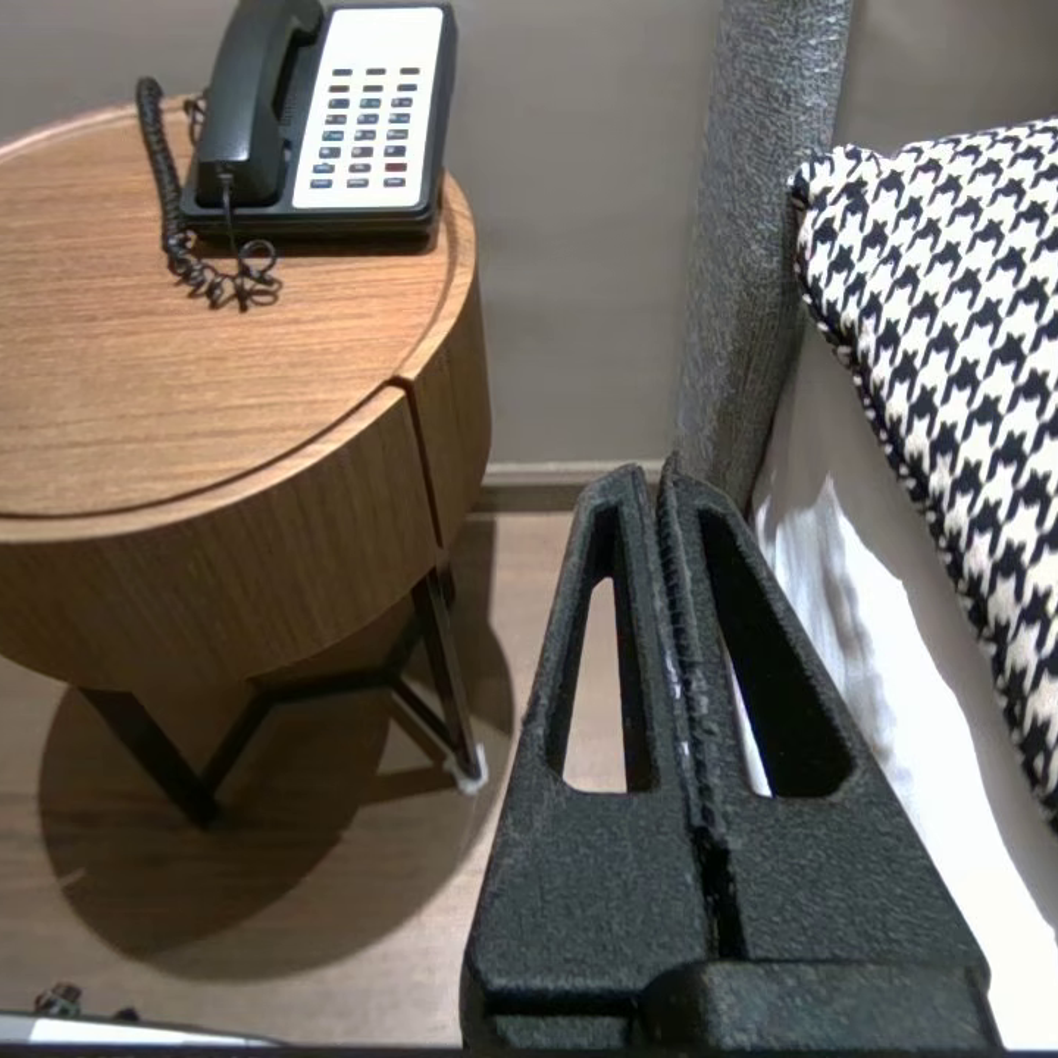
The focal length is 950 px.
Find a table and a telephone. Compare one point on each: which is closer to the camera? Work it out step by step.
Table: at (90, 366), depth ≈ 51.6 cm
Telephone: at (325, 124), depth ≈ 58.5 cm
Comparison: 51.6 < 58.5
Closer to the camera: table
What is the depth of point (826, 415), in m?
0.51
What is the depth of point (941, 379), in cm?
38.2
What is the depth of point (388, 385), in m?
0.50
